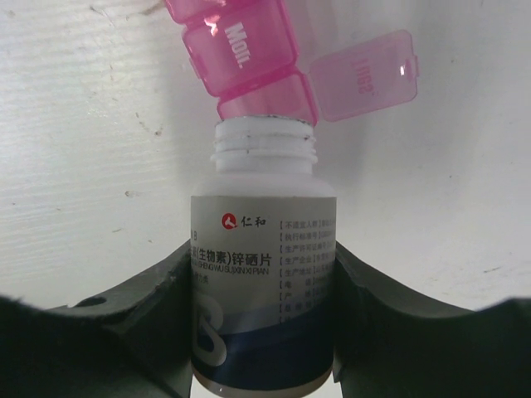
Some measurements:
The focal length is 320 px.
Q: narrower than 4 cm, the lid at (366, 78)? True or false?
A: true
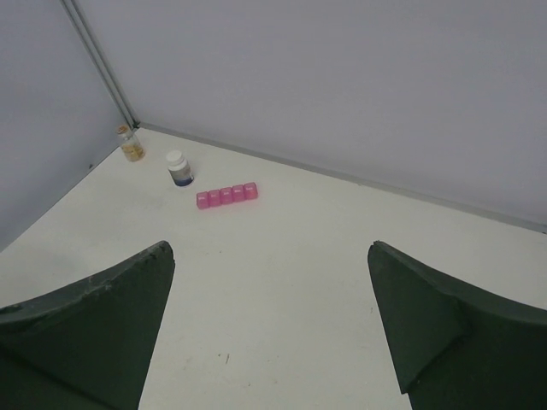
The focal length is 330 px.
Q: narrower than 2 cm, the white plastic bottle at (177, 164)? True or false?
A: false
